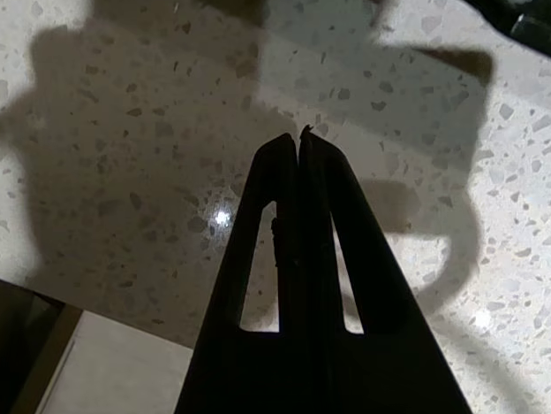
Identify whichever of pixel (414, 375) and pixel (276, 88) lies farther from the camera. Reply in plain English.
Pixel (276, 88), I'd say.
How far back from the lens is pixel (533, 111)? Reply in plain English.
Somewhere near 14.9 centimetres.
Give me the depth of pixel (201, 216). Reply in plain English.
It's 16.8 centimetres away.
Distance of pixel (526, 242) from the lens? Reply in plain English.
16.9 centimetres from the camera.
